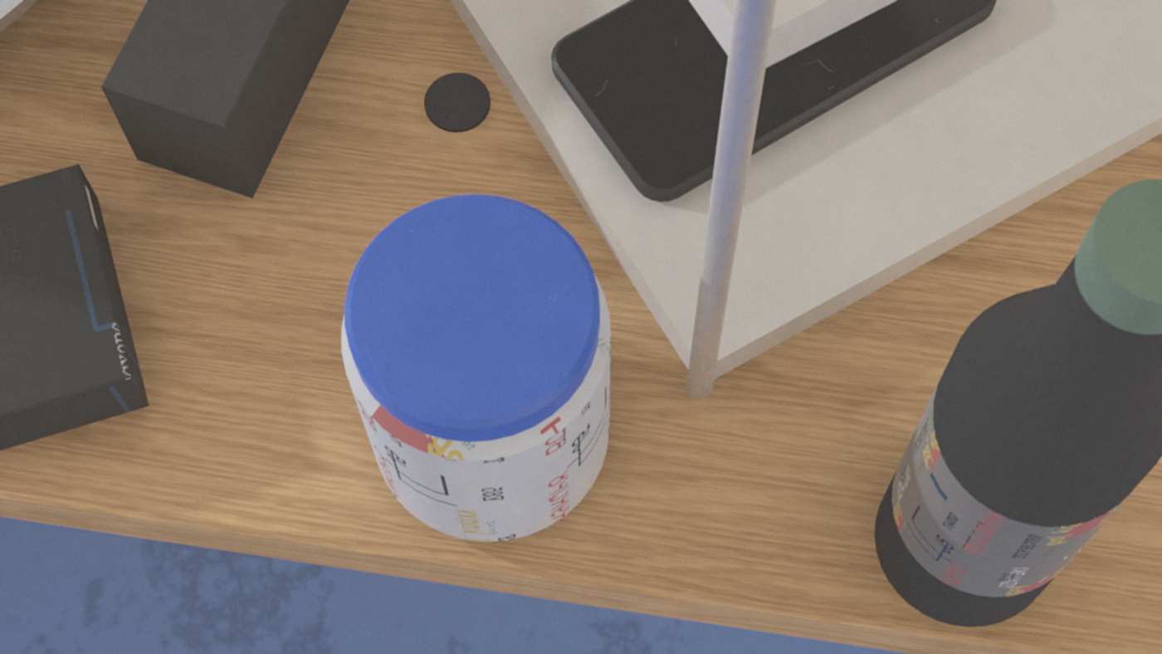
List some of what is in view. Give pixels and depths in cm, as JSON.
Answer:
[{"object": "jar", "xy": [480, 365], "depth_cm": 51.3}, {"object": "coin", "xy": [457, 102], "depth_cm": 67.0}]

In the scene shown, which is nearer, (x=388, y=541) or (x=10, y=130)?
(x=388, y=541)

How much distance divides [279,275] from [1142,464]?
12.37 inches

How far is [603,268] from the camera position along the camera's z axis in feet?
2.117

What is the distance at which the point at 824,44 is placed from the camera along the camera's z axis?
2.135 ft

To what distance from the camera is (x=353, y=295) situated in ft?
1.711

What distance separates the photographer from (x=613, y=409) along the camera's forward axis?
0.625 metres

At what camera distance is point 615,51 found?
65.0 centimetres

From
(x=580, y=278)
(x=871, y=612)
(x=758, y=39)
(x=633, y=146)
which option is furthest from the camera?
(x=633, y=146)

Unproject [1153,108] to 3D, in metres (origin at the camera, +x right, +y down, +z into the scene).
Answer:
(0.205, -0.078, 0.649)

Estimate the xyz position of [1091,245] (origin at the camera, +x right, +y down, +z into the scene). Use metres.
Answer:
(0.111, -0.018, 0.395)

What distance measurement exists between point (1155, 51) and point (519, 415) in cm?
29.8

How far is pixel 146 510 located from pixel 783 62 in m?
0.271

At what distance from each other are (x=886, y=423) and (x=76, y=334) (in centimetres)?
27.5

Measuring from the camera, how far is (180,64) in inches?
24.28

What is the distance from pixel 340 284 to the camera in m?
0.644

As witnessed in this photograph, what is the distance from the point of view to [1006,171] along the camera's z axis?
0.640 m
